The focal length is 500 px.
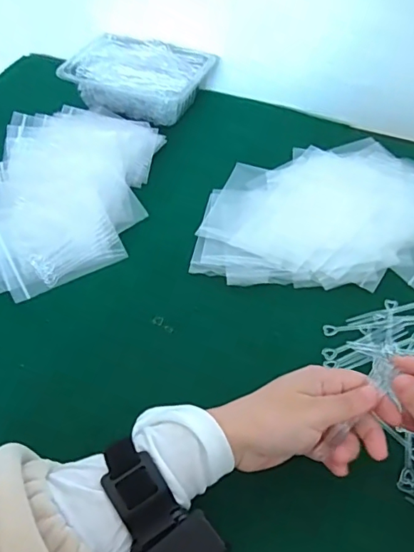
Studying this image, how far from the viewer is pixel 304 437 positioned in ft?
1.094

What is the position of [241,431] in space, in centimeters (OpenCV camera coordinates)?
(2.3, 10.4, 32.8)

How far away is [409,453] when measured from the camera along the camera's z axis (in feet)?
1.249

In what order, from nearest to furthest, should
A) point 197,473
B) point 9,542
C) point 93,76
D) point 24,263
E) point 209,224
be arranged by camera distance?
point 9,542 → point 197,473 → point 24,263 → point 209,224 → point 93,76

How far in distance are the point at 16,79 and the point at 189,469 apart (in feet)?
2.091

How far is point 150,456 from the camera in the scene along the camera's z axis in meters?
0.319

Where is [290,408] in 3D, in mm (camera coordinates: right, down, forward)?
(57, 90, 335)

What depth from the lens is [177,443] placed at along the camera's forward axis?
1.062ft

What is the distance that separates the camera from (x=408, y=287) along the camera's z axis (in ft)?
1.619

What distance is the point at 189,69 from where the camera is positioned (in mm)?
656

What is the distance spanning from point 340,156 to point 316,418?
0.363 meters

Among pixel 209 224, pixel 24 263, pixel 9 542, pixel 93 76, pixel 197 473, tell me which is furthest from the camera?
pixel 93 76

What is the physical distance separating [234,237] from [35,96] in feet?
1.358

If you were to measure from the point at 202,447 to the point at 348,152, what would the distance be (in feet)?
1.389

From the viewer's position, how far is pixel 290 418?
333 mm

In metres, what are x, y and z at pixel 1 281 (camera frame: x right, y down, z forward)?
(-0.199, 0.005, 0.484)

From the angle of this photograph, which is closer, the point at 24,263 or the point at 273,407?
the point at 273,407

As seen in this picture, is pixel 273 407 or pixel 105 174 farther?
pixel 105 174

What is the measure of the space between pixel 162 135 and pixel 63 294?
25.1 cm

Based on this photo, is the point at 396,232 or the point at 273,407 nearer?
the point at 273,407

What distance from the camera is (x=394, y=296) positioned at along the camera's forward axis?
48.9cm

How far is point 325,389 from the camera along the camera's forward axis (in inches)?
13.86

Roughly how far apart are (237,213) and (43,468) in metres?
0.331
